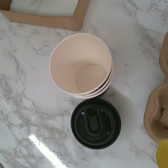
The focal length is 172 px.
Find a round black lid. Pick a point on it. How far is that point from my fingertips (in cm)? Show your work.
Where the fingertips would meet: pixel (72, 148), depth ≈ 9.3 cm
Round black lid: pixel (96, 123), depth ≈ 29.0 cm
Forward = object depth - fingertip depth = 29.0 - 9.3 = 19.7 cm
Right of the fingertips ≈ 4.2 cm
Down from the fingertips ≈ 3.5 cm
Straight-line distance = sqrt(forward^2 + right^2 + down^2) = sqrt(19.7^2 + 4.2^2 + 3.5^2) = 20.4 cm
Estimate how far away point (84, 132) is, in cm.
29.5
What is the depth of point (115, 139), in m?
0.286
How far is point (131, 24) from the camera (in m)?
0.374
